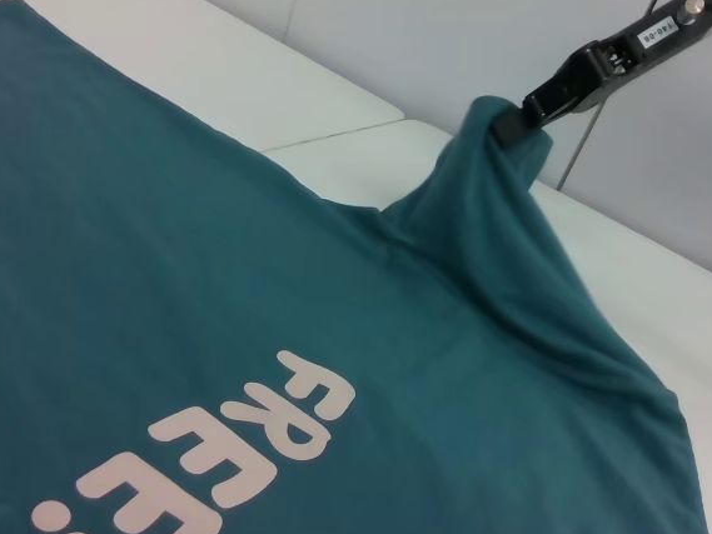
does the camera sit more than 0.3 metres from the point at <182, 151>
yes
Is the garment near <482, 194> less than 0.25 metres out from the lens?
no
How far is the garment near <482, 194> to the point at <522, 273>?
0.06 metres
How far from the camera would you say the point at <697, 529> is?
0.39 metres
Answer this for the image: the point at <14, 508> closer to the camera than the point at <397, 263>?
yes
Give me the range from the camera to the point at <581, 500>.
0.38 metres
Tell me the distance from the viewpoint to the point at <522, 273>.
0.50 metres
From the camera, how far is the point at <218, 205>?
0.51 metres
